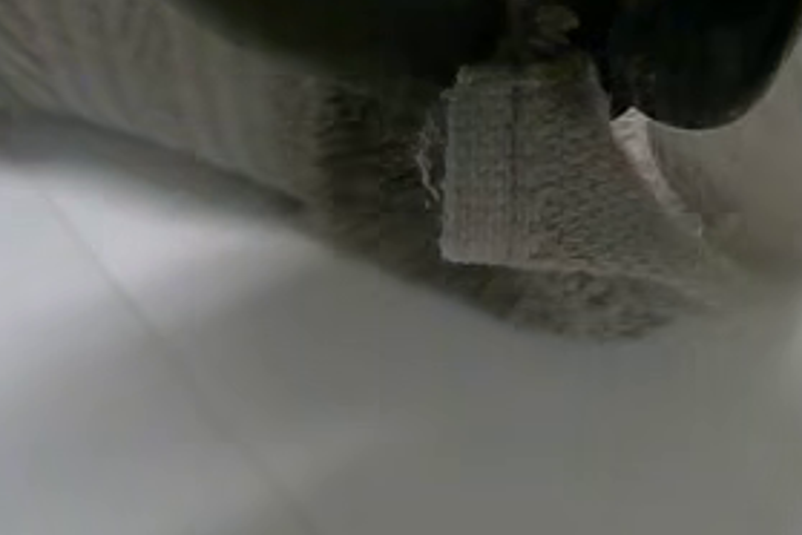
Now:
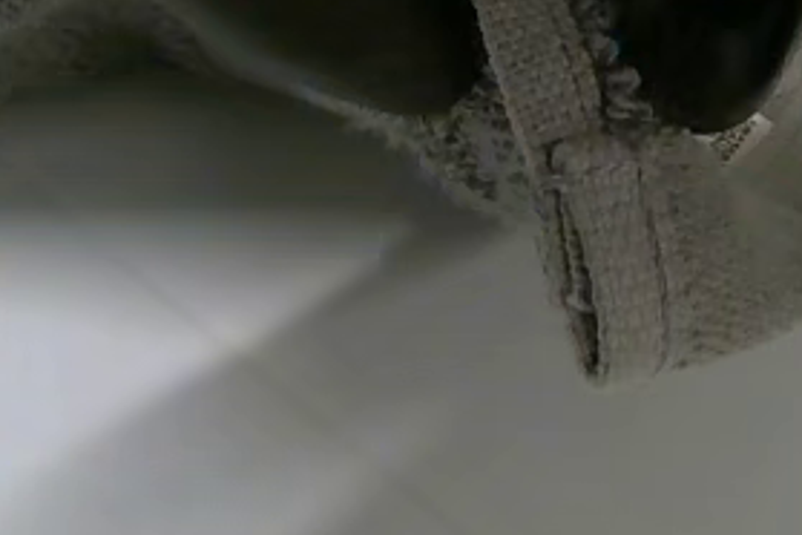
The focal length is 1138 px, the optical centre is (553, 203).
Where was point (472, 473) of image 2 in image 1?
[308, 426]
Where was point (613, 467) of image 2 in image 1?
[465, 451]
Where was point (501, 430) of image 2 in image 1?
[354, 389]
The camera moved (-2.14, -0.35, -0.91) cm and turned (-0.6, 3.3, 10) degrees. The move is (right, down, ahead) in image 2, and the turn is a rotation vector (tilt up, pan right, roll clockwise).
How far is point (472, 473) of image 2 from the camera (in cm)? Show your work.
In image 1: (308, 426)
Lens distortion: small
With the camera's turn undone = (308, 426) rotated by (0.6, -3.3, -10) degrees = (282, 462)
Shift in x = 282 − 472 = -190 px
Pixels from centre = 282 − 553 = -271 px
Depth = (focal length × move right − pixels from centre × move ahead) / shift = (1138 × (-2.14) − (-271) × (-0.91)) / (-190) = (-2435.32 − 246.61) / (-190) = -2681.93 / (-190) = 14.1 cm
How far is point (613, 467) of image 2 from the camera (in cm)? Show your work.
In image 1: (465, 451)
Lens distortion: small
With the camera's turn undone = (465, 451) rotated by (0.6, -3.3, -10) degrees = (443, 457)
Shift in x = 443 − 613 = -170 px
Pixels from centre = 443 − 553 = -110 px
Depth = (focal length × move right − pixels from centre × move ahead) / shift = (1138 × (-2.14) − (-110) × (-0.91)) / (-170) = (-2435.32 − 100.1) / (-170) = -2535.42 / (-170) = 14.9 cm
